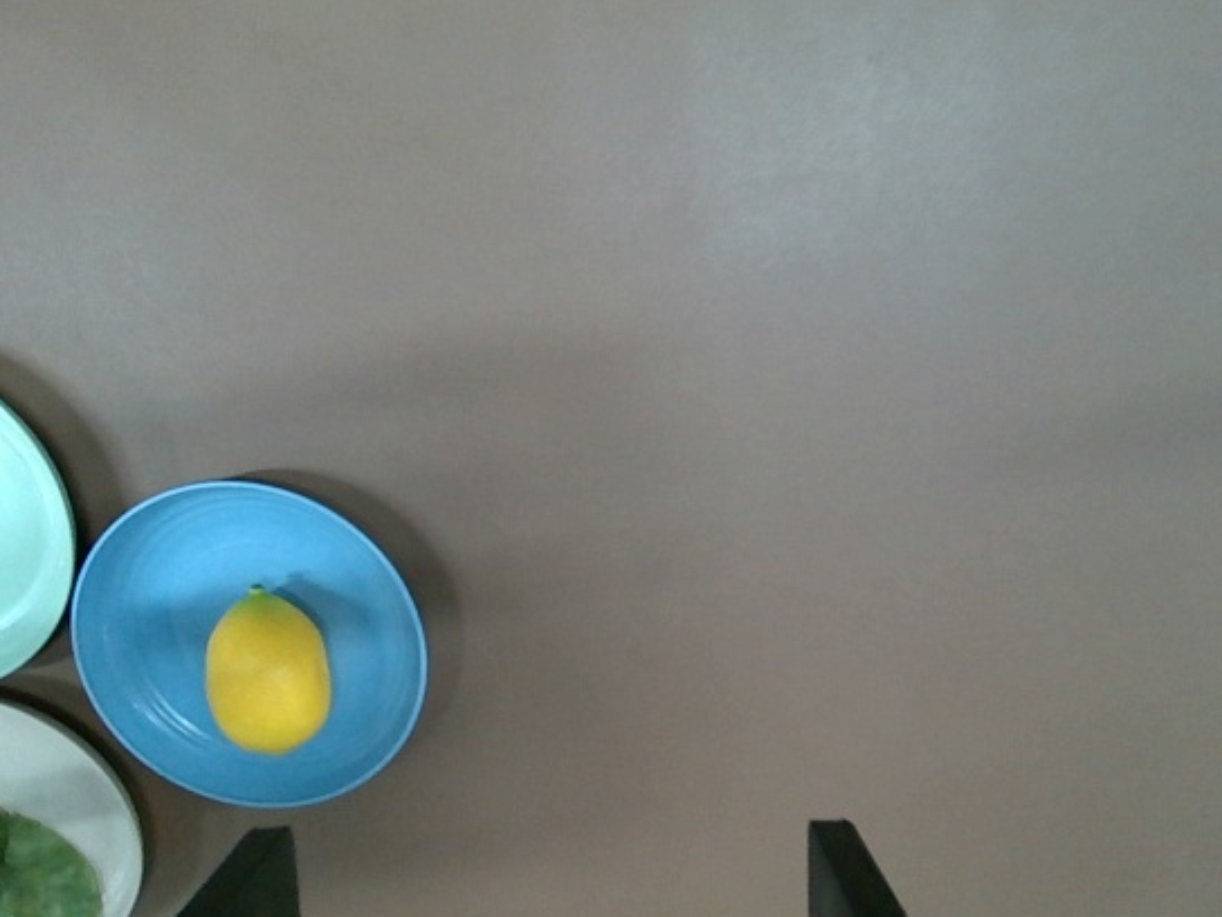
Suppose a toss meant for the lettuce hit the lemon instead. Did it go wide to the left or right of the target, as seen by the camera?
right

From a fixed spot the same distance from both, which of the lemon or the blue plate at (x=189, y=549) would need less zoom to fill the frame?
the blue plate

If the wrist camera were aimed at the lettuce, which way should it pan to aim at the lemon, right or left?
right

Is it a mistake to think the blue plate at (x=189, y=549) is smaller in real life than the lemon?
yes

